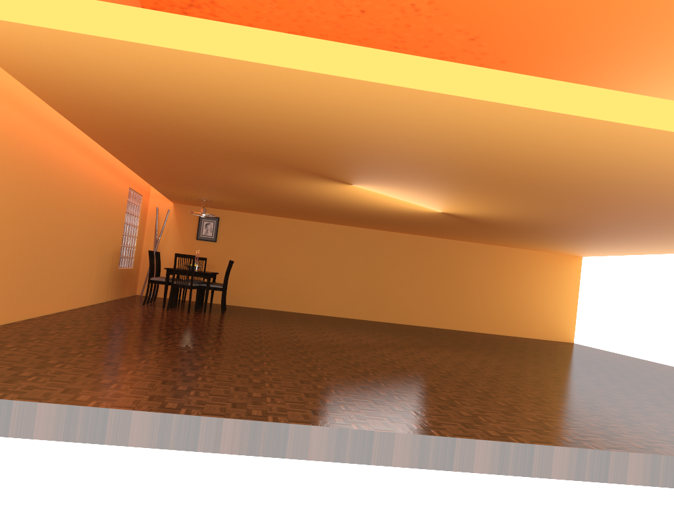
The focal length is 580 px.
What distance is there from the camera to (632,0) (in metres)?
6.53

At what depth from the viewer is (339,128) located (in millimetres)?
3887

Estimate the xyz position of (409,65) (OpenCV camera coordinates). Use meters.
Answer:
(0.37, -0.94, 2.94)

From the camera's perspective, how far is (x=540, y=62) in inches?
336

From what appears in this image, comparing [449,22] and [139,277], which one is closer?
[449,22]

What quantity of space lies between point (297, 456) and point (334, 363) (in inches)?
85.1

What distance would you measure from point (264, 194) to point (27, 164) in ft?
10.7

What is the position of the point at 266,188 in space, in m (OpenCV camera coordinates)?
(-0.88, -0.79, 7.22)

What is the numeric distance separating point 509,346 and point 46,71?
744cm

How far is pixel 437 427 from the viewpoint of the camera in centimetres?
309

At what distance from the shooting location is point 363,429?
288cm

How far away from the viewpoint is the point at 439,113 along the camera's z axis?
331cm

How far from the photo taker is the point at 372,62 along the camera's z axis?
2915 mm

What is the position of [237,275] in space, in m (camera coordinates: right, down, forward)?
(-1.82, 0.40, 10.67)

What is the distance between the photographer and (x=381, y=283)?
11039 mm

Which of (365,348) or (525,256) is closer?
(365,348)

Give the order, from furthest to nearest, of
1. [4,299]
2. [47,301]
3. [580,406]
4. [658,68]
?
[658,68] > [47,301] > [4,299] > [580,406]

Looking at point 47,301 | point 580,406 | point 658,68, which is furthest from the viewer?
point 658,68

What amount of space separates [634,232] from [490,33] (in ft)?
10.5

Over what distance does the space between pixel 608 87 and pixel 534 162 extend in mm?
6041

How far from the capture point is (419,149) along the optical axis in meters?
4.23

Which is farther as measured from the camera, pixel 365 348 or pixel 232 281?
pixel 232 281

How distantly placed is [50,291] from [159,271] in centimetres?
337
